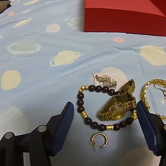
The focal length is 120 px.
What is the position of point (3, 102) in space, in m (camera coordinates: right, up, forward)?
(-0.109, -0.028, 0.141)

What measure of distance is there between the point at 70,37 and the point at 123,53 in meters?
0.094

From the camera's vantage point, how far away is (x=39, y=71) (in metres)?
0.166

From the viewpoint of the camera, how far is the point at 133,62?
16.9cm

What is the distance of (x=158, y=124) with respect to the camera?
0.075 meters

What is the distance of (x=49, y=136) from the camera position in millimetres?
77

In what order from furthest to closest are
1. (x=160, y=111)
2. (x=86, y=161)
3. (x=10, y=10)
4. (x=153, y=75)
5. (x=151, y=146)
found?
(x=10, y=10), (x=153, y=75), (x=160, y=111), (x=86, y=161), (x=151, y=146)

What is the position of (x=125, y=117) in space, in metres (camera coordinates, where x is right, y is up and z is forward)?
(0.046, -0.040, 0.130)

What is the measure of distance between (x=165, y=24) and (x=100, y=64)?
0.158m

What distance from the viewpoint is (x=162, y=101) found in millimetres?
136

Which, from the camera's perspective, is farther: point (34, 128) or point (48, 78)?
point (48, 78)

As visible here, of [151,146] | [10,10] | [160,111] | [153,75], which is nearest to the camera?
[151,146]

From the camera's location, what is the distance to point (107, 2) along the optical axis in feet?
0.921

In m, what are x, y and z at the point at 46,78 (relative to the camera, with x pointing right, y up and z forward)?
(-0.049, 0.006, 0.160)

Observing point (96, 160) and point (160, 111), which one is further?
point (160, 111)

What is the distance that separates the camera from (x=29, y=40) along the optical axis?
0.203 metres

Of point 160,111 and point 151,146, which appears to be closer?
point 151,146

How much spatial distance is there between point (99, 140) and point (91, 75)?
81 millimetres

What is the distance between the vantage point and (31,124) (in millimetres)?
128

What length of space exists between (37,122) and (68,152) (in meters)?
0.048

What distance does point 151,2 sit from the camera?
30.3cm

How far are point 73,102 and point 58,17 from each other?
198mm

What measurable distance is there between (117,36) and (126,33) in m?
0.022
